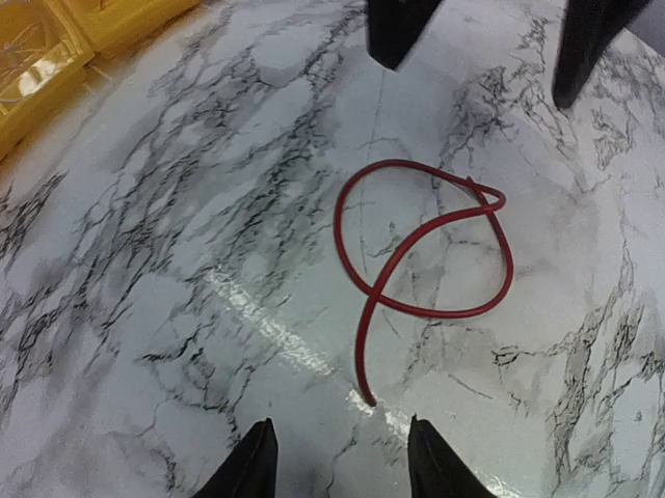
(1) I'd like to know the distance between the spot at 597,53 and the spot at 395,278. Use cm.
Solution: Around 12 cm, point to point.
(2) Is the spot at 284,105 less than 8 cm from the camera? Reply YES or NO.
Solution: NO
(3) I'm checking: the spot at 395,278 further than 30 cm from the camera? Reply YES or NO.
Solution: NO
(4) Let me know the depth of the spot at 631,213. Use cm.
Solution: It's roughly 17 cm from the lens.
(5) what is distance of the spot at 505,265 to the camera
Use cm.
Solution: Somewhere near 15 cm.
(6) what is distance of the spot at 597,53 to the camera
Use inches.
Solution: Its depth is about 3 in.
